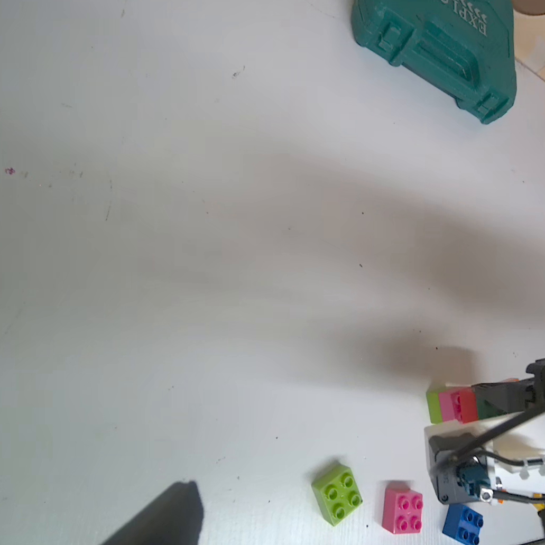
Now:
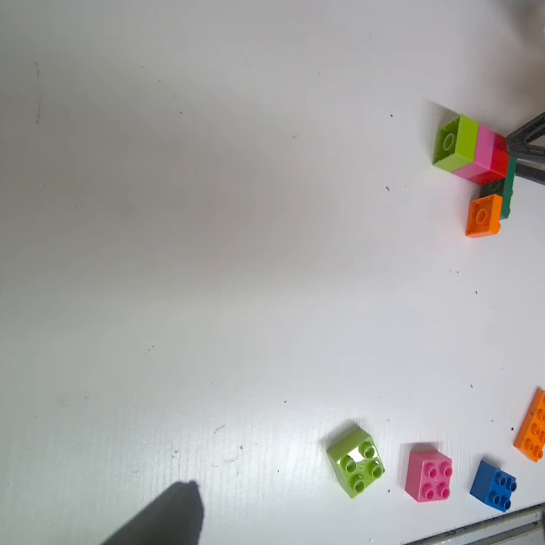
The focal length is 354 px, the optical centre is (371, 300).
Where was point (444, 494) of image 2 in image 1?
[417, 527]
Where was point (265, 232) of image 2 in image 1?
[265, 298]
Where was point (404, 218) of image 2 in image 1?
[374, 288]
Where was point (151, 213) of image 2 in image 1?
[180, 283]
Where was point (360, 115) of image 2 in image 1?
[339, 213]
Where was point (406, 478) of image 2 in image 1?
[382, 513]
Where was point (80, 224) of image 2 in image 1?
[128, 291]
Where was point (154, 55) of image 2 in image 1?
[192, 174]
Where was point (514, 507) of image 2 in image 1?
out of view
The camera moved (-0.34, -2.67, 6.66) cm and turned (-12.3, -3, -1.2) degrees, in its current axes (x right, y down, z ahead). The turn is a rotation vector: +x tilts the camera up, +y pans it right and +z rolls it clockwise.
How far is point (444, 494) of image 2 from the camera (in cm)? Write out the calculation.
In image 1: (417, 527)
Lens distortion: small, but non-square pixels can throw off triangulation
Depth by eye ≈ 29.2 cm
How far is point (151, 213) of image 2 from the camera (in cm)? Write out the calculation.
In image 1: (180, 283)
Lens distortion: small
With the camera's turn undone = (180, 283) rotated by (12.3, 3, 1.2) degrees = (198, 202)
Disparity in x = 198 - 151 = 47 px
Pixels from centre = 198 - 371 = -173 px
Depth = (focal length * move right - pixels from centre * move ahead) / disparity = (354 * (-0.34) - (-173) * 6.66) / 47 = (-120.36 - (-1152.18)) / 47 = 1031.82 / 47 = 22.0 cm
